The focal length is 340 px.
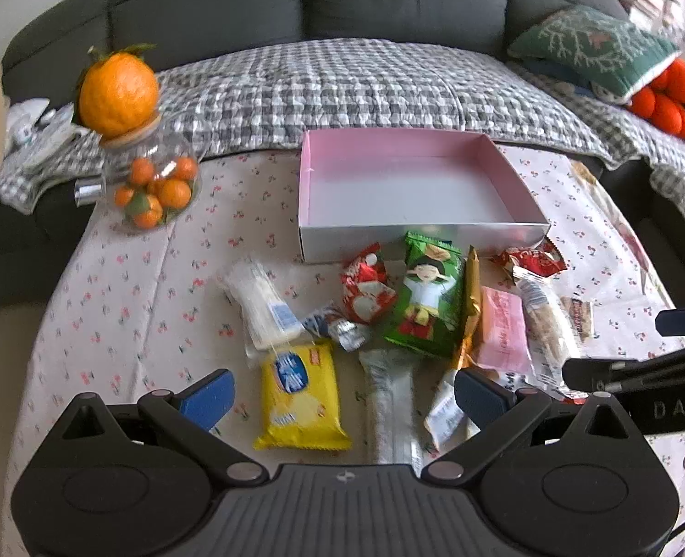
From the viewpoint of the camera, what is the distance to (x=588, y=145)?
0.458m

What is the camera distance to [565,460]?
0.053 m

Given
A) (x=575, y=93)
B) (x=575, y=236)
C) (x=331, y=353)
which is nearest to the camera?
(x=331, y=353)

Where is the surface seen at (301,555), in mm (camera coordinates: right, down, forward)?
(-6, 41, 38)

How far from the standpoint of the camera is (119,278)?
32.8 cm

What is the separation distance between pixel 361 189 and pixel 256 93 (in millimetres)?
232

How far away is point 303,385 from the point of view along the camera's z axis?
22.9cm

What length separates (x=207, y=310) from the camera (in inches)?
11.73

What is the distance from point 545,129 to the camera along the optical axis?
0.457 meters

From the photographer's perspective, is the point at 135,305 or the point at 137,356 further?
the point at 135,305

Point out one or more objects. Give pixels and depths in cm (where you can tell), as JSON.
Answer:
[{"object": "pink box", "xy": [311, 182]}, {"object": "yellow packet", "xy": [301, 395], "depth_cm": 22.4}, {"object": "green packet", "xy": [428, 297], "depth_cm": 23.8}]

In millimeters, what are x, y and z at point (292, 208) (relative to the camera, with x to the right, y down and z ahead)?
(-56, -79, 380)

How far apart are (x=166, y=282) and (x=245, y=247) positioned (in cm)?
9.3

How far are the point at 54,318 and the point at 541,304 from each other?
507 mm

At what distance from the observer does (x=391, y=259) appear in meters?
0.320

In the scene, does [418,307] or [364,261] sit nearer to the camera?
[418,307]

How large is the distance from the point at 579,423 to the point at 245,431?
22.3 centimetres

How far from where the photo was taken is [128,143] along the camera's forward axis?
303mm
